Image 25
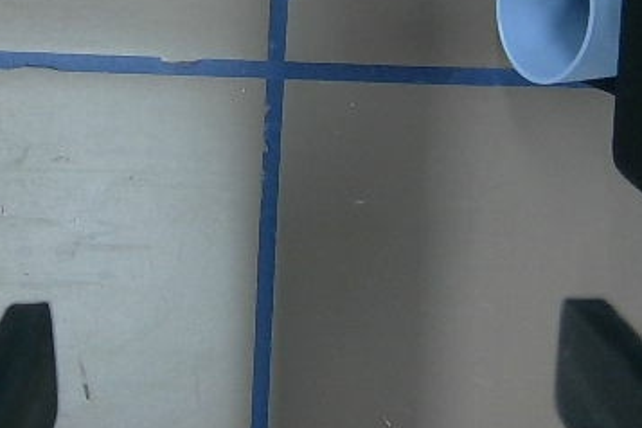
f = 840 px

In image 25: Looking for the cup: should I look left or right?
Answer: right
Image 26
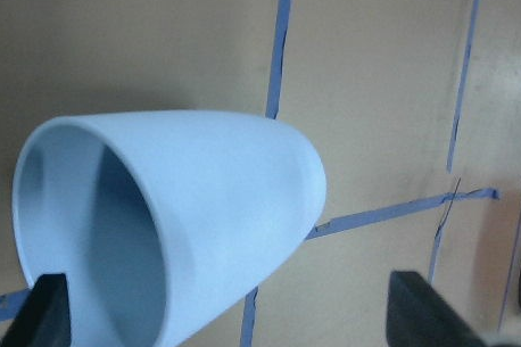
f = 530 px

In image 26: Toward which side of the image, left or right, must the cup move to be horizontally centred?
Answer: right
